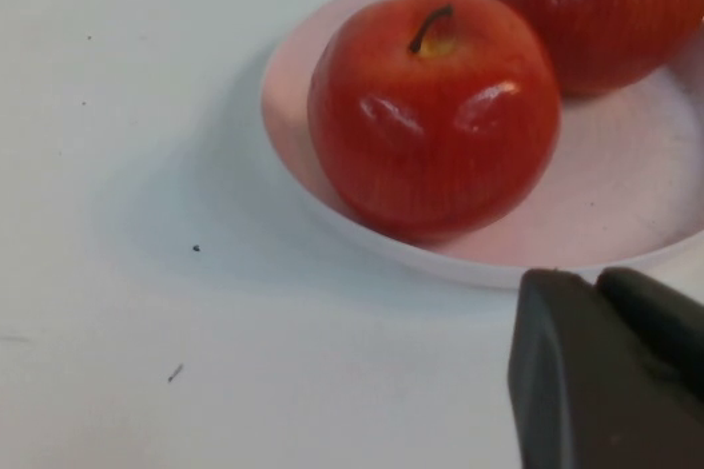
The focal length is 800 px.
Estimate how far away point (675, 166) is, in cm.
29.4
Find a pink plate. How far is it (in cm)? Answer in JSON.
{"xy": [616, 201], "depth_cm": 28.5}
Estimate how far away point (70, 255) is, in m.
0.300
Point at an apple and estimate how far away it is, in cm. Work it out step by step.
Pixel: (434, 100)
Opposite edges: (315, 152), (552, 73)
Span in the image = sqrt((552 - 315)^2 + (152 - 73)^2) = 250 px
True span ≈ 7.5 cm
Distance from the camera = focal length * true span / span in the image = 800 * 7.5 / 250 = 24.0 cm
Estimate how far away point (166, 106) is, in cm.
35.9
